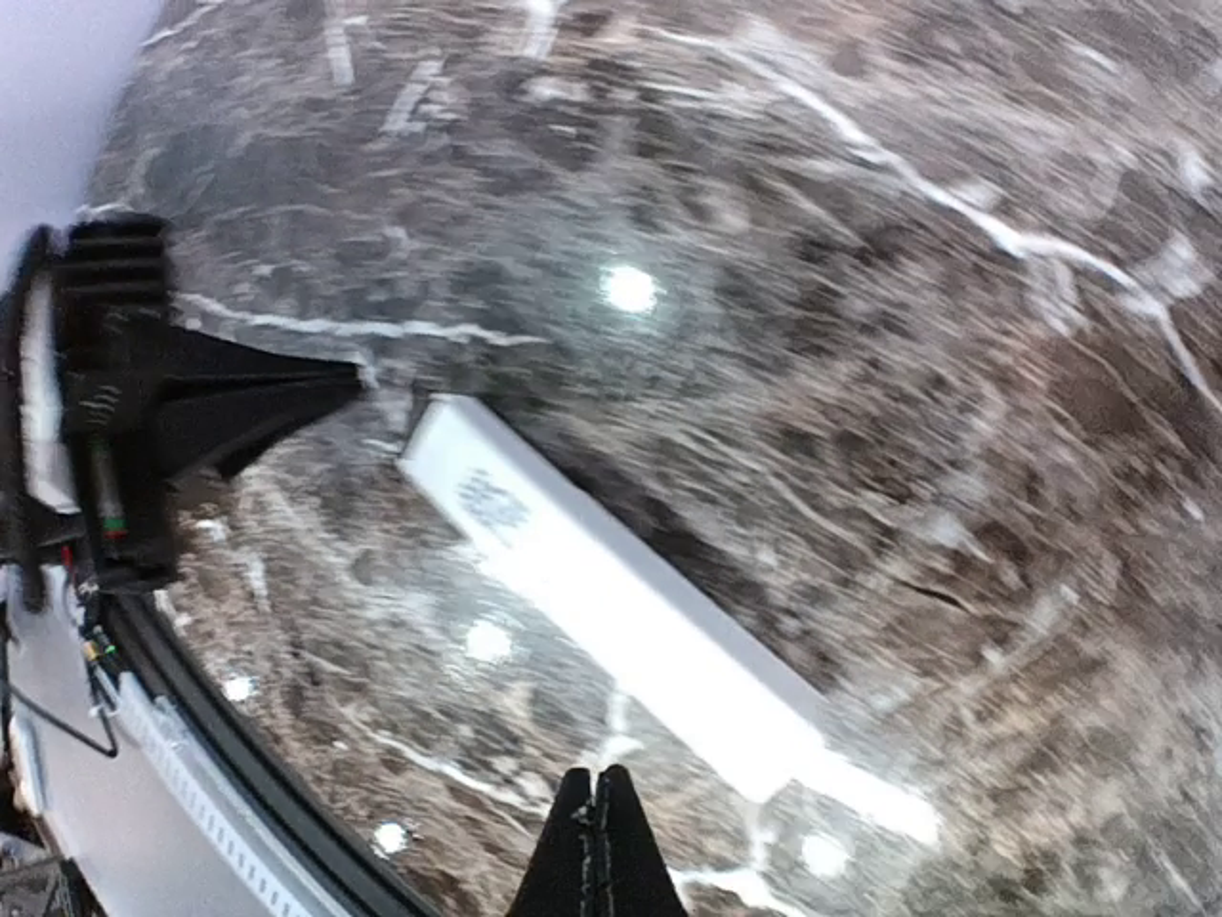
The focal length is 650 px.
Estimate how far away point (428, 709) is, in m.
0.239
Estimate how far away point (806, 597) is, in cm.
17.8
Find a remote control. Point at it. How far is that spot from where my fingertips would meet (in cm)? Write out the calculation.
Where the fingertips would meet: at (595, 791), depth ≈ 9.4 cm
Remote control: at (611, 593), depth ≈ 17.4 cm
Ahead = object depth - fingertip depth = 17.4 - 9.4 = 8.0 cm
Right of the fingertips ≈ 0.5 cm
Down from the fingertips ≈ -1.6 cm
Total distance = sqrt(ahead^2 + right^2 + down^2) = sqrt(8.0^2 + 0.5^2 + (-1.6)^2) = 8.2 cm
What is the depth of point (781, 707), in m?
0.154
